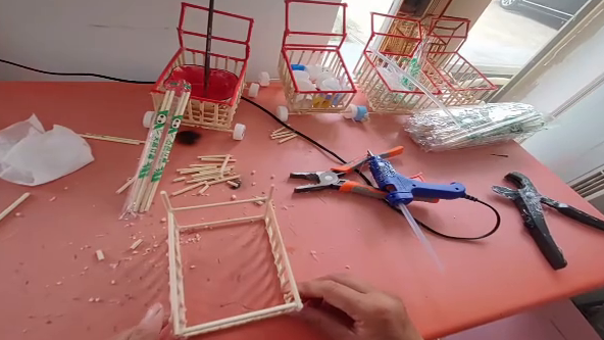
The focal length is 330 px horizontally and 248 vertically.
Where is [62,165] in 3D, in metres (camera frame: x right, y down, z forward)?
(-0.275, -0.007, 0.379)

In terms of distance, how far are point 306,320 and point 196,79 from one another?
1.366 feet

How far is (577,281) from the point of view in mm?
389

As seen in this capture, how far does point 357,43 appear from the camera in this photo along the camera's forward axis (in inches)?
25.14

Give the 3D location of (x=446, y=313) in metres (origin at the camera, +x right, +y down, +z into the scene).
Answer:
(0.150, 0.198, 0.333)

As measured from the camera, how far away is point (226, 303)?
302 millimetres

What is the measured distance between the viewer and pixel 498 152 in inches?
22.53

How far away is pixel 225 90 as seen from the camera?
47.5cm

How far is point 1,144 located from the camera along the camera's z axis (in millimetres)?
392

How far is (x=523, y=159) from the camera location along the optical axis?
22.10 inches

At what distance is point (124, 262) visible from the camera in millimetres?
317

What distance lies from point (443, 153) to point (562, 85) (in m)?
0.82

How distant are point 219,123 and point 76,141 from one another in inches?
6.75

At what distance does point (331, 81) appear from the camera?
50.6cm

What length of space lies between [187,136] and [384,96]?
1.057 feet

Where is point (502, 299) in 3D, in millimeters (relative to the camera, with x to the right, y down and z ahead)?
(222, 189, 353)
